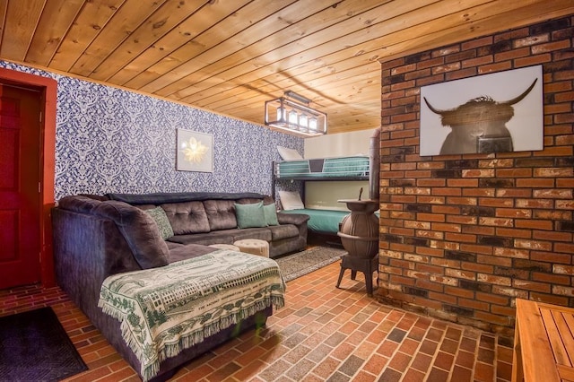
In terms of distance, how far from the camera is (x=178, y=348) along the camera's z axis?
1521 millimetres

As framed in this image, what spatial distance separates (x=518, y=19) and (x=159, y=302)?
10.1 ft

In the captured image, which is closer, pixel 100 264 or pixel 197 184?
pixel 100 264

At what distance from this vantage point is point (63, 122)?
9.98 feet

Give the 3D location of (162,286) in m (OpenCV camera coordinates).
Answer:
(-0.73, 0.56, 1.60)

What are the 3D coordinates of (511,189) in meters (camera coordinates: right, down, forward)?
(1.70, -0.01, 2.05)

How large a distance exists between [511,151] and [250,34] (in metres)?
2.25

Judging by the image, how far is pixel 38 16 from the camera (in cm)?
204

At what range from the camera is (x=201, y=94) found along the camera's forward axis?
3.81m

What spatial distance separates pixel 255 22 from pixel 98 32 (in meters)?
1.33

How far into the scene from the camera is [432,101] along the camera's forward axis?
92.8 inches

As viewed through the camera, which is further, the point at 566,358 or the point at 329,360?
the point at 329,360

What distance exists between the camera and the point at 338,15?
78.6 inches

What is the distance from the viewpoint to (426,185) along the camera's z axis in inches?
95.0

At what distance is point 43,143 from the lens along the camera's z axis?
9.64ft

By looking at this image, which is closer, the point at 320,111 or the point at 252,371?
the point at 252,371

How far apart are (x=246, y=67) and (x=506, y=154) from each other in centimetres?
251

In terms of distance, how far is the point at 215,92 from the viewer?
373cm

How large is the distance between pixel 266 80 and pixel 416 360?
3.06m

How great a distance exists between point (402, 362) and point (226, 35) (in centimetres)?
277

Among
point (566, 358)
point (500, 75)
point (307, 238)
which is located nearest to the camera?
point (566, 358)

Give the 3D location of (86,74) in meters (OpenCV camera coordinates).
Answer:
(-2.30, -1.33, 3.11)

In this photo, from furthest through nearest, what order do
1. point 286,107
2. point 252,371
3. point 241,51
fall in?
point 286,107
point 241,51
point 252,371
